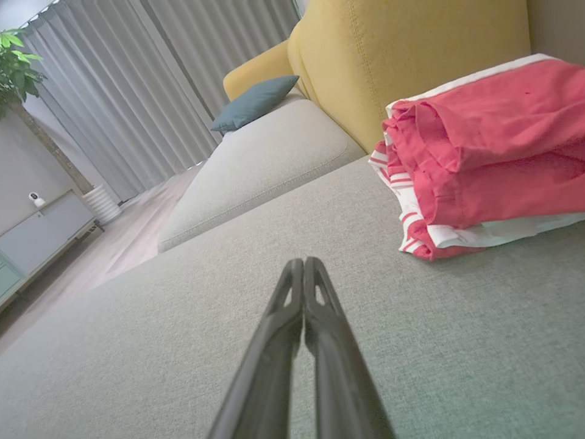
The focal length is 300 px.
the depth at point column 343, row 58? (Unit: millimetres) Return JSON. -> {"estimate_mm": 582}
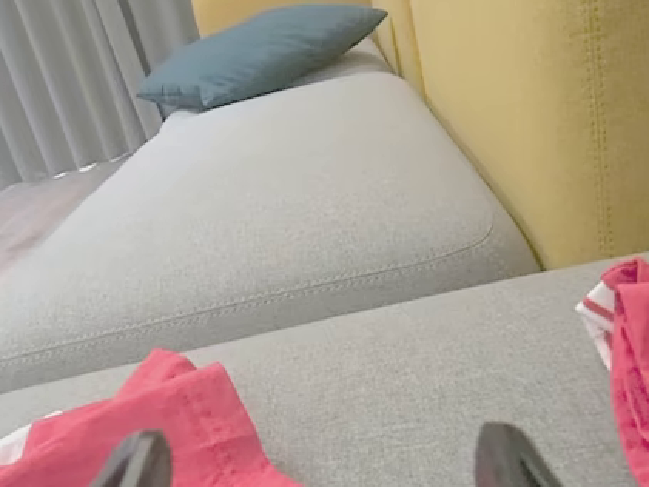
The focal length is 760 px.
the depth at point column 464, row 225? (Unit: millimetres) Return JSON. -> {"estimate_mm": 678}
